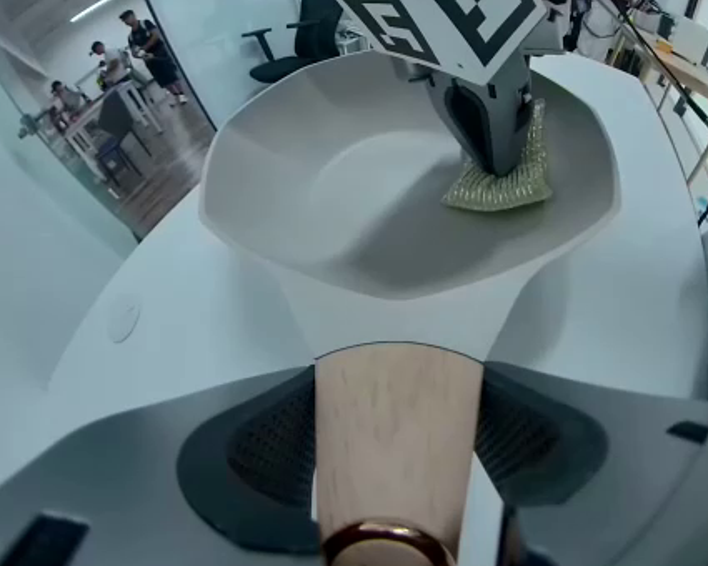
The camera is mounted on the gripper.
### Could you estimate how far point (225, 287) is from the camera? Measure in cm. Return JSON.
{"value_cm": 24.0}

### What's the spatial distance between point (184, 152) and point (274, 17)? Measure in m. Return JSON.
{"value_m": 1.492}

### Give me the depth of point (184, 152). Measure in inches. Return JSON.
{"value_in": 80.9}

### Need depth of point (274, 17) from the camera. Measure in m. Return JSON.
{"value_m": 1.346}

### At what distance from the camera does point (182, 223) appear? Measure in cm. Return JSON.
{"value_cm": 29.9}

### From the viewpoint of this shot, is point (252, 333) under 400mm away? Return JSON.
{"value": true}

